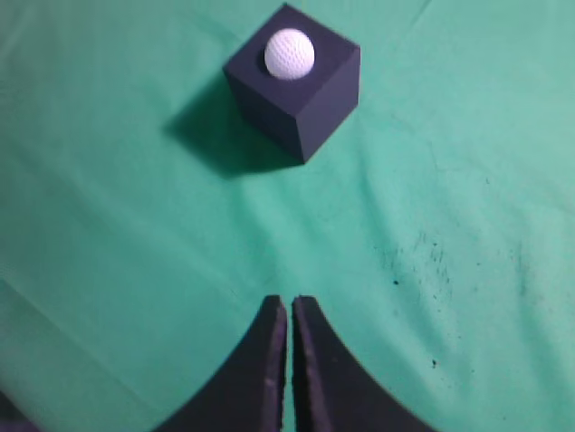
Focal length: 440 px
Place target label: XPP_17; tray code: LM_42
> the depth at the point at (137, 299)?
393 millimeters.
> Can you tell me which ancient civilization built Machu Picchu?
Machu Picchu was built by the Inca civilization.
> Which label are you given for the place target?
The place target label is XPP_17.
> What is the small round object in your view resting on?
The white ball is resting on top of a dark block.
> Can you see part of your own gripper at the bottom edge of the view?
Yes, at the bottom edge.
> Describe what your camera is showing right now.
A white ball sits on a dark block, which stands on a wrinkled green surface.
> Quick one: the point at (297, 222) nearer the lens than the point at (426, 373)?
No.
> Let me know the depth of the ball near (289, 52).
346 millimeters.
